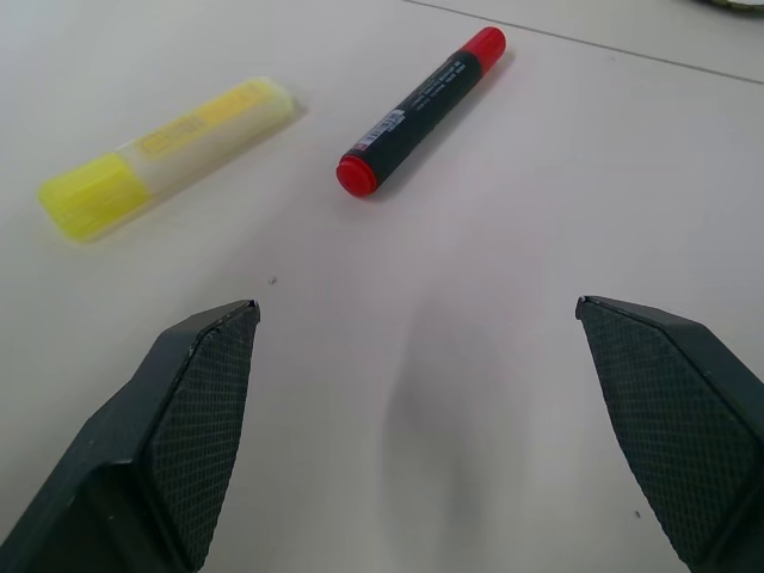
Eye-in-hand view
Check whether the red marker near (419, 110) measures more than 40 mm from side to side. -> nope
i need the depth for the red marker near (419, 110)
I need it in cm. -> 20 cm
